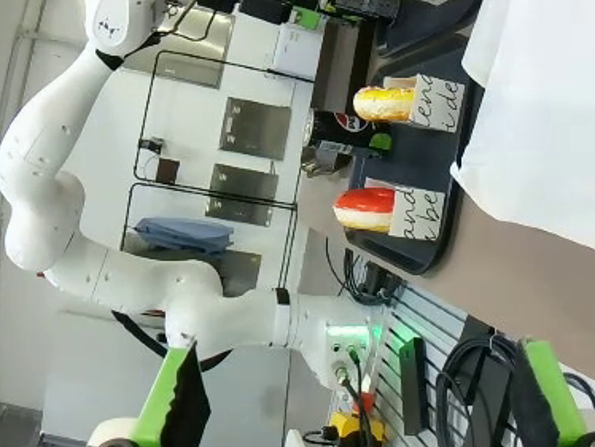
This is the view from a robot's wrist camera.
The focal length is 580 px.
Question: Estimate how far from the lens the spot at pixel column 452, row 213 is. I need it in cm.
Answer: 49.0 cm

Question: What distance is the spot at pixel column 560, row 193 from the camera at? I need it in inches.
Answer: 13.3 in

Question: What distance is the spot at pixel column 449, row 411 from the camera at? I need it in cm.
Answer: 62.5 cm

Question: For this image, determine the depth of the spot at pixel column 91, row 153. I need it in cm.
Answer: 175.9 cm

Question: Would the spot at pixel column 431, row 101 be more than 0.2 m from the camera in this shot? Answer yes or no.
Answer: Yes

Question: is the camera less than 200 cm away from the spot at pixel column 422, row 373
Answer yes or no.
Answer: Yes

